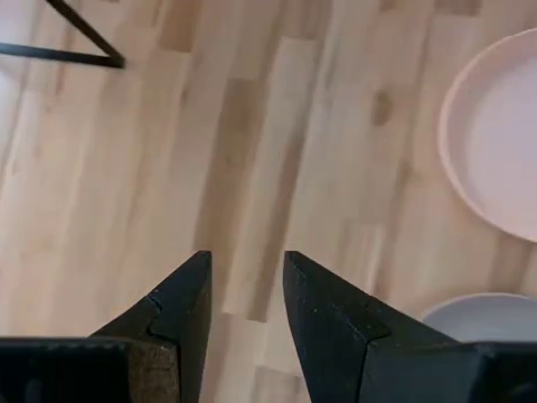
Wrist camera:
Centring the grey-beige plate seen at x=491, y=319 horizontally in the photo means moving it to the left.
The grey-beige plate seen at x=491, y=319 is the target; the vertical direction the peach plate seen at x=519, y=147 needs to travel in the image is down.
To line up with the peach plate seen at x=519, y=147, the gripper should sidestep right.
